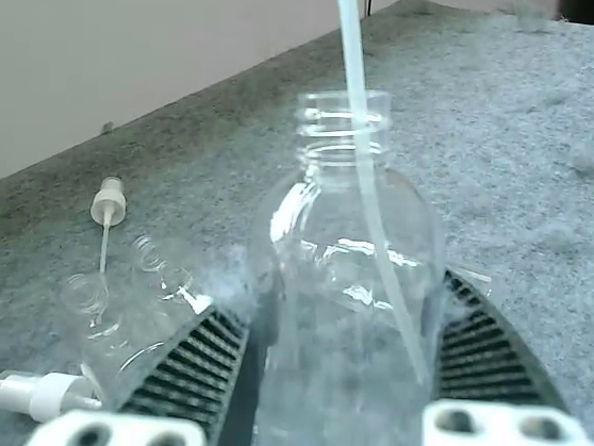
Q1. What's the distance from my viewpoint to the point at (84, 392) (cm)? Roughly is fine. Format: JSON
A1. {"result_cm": 24}

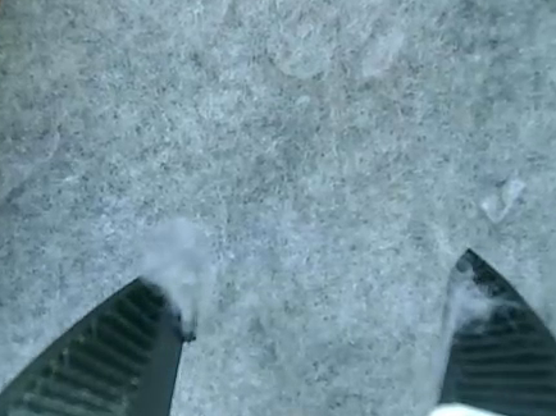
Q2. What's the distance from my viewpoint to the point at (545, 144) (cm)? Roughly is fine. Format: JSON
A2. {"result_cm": 14}

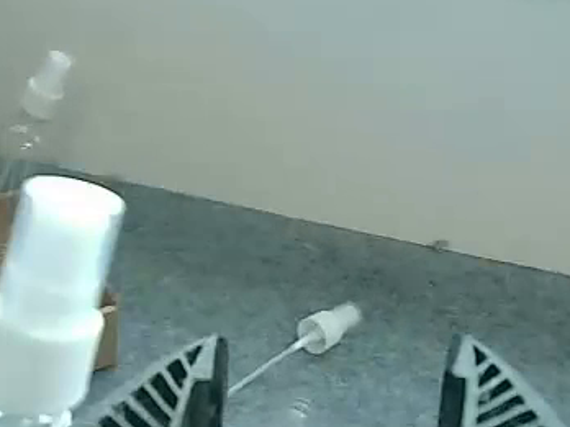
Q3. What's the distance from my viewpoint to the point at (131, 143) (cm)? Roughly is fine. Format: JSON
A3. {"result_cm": 59}

